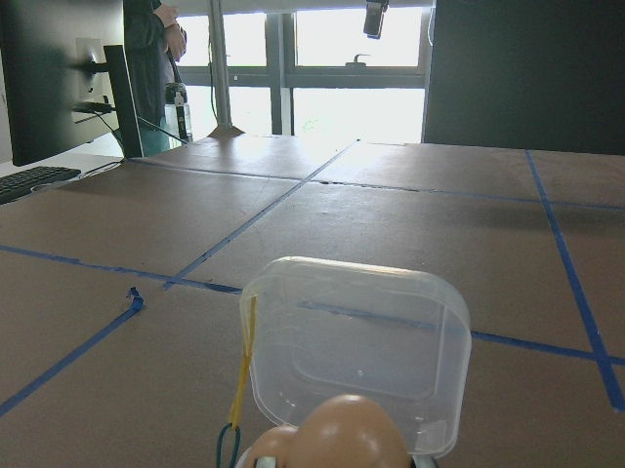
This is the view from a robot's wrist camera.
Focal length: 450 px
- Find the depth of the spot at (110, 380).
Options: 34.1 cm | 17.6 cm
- 34.1 cm
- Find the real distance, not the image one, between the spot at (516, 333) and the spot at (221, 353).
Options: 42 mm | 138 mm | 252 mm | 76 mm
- 252 mm
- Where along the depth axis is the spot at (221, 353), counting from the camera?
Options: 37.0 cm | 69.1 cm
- 37.0 cm
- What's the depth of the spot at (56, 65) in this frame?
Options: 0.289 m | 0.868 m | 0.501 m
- 0.868 m
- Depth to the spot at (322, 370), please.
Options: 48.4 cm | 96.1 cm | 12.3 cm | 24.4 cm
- 24.4 cm
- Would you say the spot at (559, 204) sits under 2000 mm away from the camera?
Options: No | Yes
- Yes
